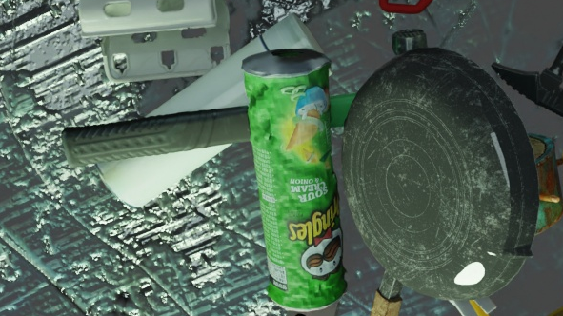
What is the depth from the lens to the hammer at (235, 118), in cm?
76.8
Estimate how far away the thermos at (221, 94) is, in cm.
80.5
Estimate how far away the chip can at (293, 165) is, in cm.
74.6
